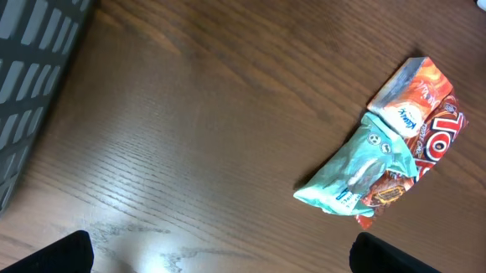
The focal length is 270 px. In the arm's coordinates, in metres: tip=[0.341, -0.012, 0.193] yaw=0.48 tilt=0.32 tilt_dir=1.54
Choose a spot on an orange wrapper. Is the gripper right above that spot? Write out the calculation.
Orange wrapper: at (411, 95)
Spot straight below the gripper: (188, 149)
Offset right in the image ≈ 0.227 m
Offset up in the image ≈ 0.059 m
Image right, in the arm's axes = (cos(yaw), sin(yaw)) = (cos(0.48), sin(0.48)) = (0.887, 0.462)
Image up, in the arm's axes = (-sin(yaw), cos(yaw)) = (-0.462, 0.887)
Move = offset right × image right + offset up × image up = 0.227 × (0.887, 0.462) + 0.059 × (-0.462, 0.887) = (0.174, 0.157) m
New position = tip + move = (0.341, -0.012) + (0.174, 0.157) = (0.515, 0.145) m
Distance to move = √(0.174² + 0.157²) = 0.234 m
Lined up (within 0.02 m)? 0.234 ≥ 0.02, so no
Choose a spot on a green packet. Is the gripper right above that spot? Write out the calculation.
Green packet: at (374, 153)
Spot straight below the gripper: (188, 149)
Offset right in the image ≈ 0.190 m
Offset up in the image ≈ -0.001 m
Image right, in the arm's axes = (cos(yaw), sin(yaw)) = (cos(0.48), sin(0.48)) = (0.887, 0.462)
Image up, in the arm's axes = (-sin(yaw), cos(yaw)) = (-0.462, 0.887)
Move = offset right × image right + offset up × image up = 0.190 × (0.887, 0.462) + (-0.001) × (-0.462, 0.887) = (0.169, 0.087) m
New position = tip + move = (0.341, -0.012) + (0.169, 0.087) = (0.510, 0.075) m
Distance to move = √(0.169² + 0.087²) = 0.190 m
Lined up (within 0.02 m)? 0.190 ≥ 0.02, so no
